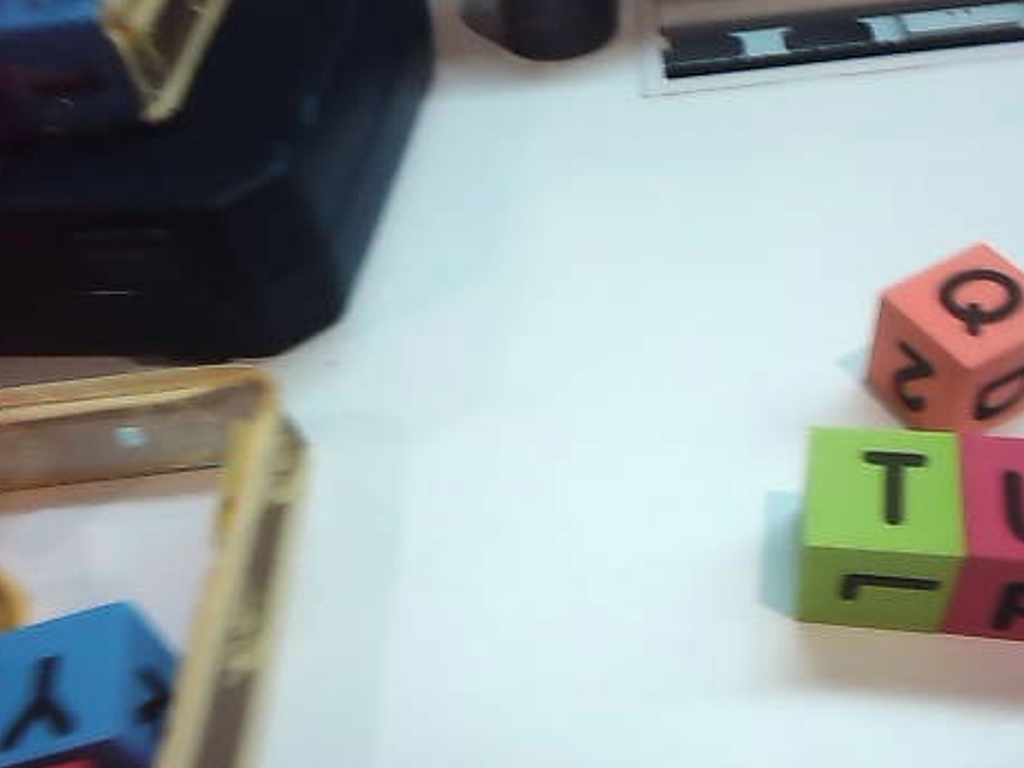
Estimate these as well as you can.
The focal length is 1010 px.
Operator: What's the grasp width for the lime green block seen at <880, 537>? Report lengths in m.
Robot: 0.049
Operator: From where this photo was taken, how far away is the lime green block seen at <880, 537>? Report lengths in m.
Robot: 0.323
